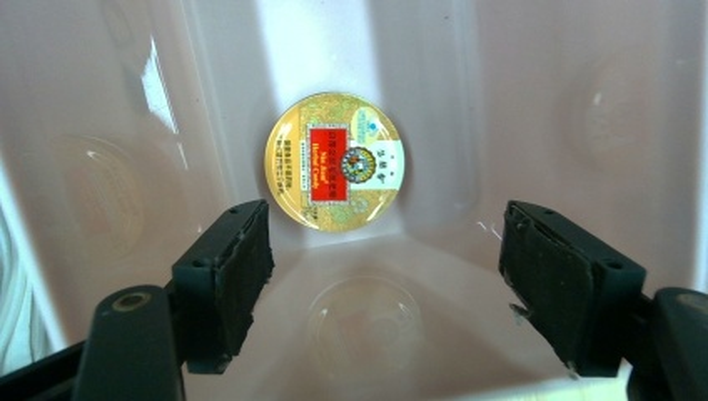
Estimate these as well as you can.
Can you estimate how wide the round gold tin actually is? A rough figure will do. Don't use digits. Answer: three inches
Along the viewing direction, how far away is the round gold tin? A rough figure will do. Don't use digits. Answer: seven inches
